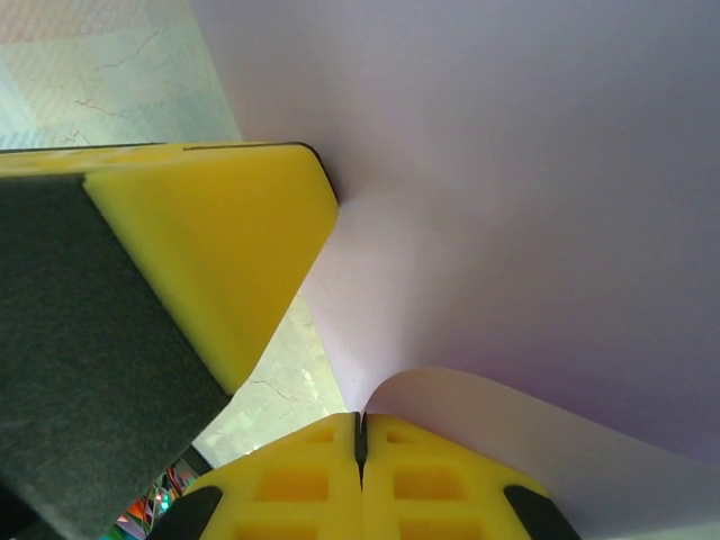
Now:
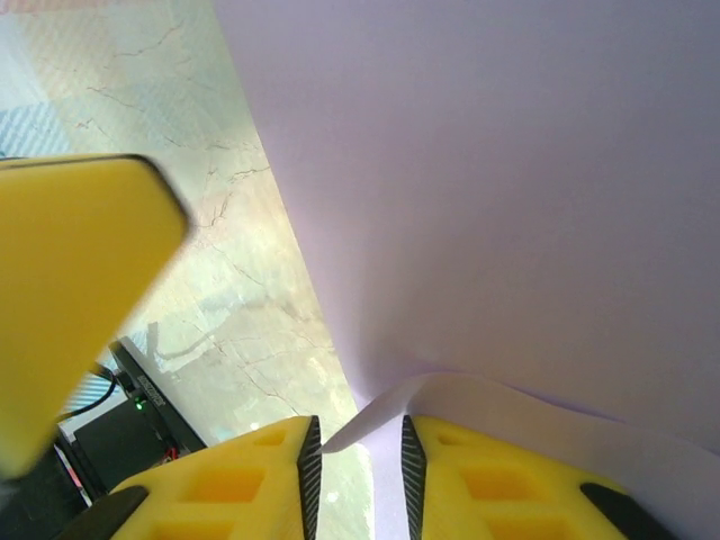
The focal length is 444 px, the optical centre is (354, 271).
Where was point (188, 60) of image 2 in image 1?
[164, 64]
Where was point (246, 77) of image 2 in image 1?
[215, 72]
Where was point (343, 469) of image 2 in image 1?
hidden
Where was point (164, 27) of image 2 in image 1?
[142, 37]
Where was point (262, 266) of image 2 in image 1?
hidden
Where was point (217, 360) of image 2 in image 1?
hidden
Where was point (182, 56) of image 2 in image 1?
[159, 61]
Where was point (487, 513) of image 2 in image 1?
on the gripper
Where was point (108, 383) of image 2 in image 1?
hidden
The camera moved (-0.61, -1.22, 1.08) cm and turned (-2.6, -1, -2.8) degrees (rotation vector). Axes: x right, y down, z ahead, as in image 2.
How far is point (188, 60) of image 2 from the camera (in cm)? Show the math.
Match in image 1: (164, 64)
Lens distortion: small
With the camera's turn undone = (164, 64) rotated by (2.6, 1, 2.8) degrees = (180, 31)
Disparity in y = 31 - 60 = -29 px
Pixels from centre = 31 - 271 = -240 px
Depth = (focal length * move down - pixels from centre * move ahead) / disparity = (444 * (-1.22) - (-240) * 1.08) / (-29) = (-541.68 - (-259.2)) / (-29) = -282.48 / (-29) = 9.7 cm
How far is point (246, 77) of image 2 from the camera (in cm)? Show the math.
Match in image 1: (215, 72)
Lens distortion: small
With the camera's turn undone = (215, 72) rotated by (2.6, 1, 2.8) degrees = (231, 42)
Disparity in y = 42 - 77 = -35 px
Pixels from centre = 42 - 271 = -229 px
Depth = (focal length * move down - pixels from centre * move ahead) / disparity = (444 * (-1.22) - (-229) * 1.08) / (-35) = (-541.68 - (-247.32)) / (-35) = -294.36 / (-35) = 8.4 cm
